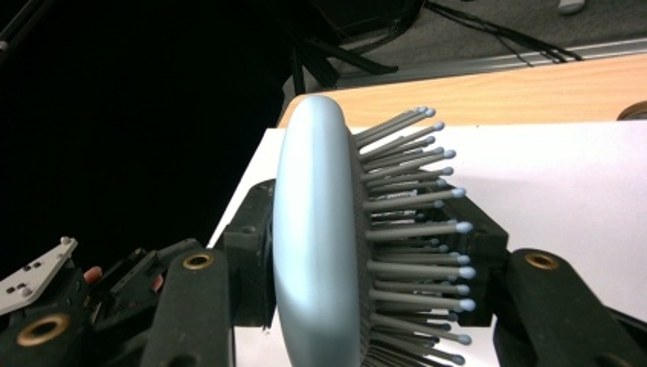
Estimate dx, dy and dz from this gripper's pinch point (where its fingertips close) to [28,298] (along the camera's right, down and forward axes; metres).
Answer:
(-0.205, 0.071, 0.107)

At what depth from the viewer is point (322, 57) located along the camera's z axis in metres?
1.607

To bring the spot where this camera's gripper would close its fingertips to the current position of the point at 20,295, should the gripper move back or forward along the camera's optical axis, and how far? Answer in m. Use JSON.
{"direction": "forward", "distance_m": 0.108}

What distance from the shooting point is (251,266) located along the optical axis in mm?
74

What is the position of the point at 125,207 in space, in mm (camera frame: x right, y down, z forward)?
(-678, 85, 1135)

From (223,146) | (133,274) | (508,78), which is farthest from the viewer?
(223,146)

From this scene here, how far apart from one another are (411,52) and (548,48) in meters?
0.563

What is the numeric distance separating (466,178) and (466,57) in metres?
1.137

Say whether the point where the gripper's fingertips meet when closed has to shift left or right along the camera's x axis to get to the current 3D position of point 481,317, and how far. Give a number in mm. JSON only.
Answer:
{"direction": "right", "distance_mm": 29}

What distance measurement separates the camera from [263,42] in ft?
5.070

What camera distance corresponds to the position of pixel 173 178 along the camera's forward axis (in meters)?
1.264

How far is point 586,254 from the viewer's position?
0.896ft

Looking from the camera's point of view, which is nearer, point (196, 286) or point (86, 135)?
point (196, 286)

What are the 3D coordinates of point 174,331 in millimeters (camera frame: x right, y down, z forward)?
(-23, 23, 52)

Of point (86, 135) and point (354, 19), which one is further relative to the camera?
point (354, 19)

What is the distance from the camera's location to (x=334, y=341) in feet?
0.215

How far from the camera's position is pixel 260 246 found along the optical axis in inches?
2.89

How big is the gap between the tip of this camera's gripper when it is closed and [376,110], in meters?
0.449

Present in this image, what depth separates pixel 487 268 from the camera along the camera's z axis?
76 millimetres

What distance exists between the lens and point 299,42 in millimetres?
1498

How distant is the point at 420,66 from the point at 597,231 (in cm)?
129.3

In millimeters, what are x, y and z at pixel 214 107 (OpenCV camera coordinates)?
(-451, -310, 1377)

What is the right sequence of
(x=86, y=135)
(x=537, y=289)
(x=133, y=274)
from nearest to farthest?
1. (x=537, y=289)
2. (x=133, y=274)
3. (x=86, y=135)

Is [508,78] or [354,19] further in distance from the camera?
[354,19]

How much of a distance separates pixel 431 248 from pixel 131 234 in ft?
4.255

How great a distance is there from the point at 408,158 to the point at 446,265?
0.029 metres

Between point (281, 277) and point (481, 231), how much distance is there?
4.6 centimetres
